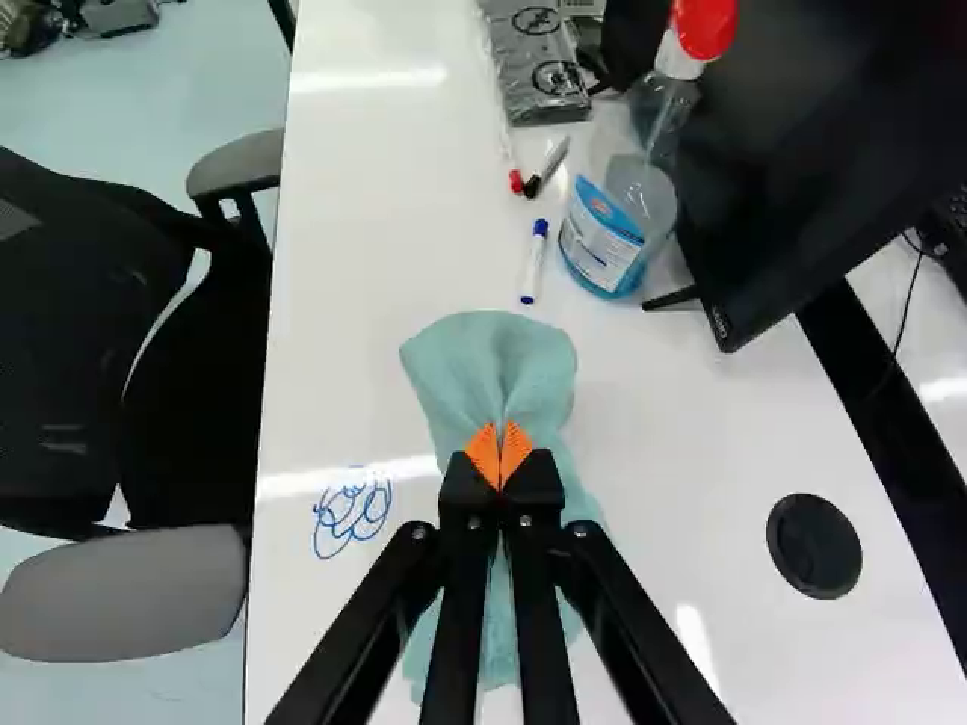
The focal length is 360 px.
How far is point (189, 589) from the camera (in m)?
0.302
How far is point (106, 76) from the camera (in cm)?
186.6
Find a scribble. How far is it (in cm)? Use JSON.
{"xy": [351, 512], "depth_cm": 33.2}
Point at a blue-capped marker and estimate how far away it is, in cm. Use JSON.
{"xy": [535, 256], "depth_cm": 42.9}
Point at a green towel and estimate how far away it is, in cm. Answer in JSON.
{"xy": [455, 373], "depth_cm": 21.1}
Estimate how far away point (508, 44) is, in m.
0.569
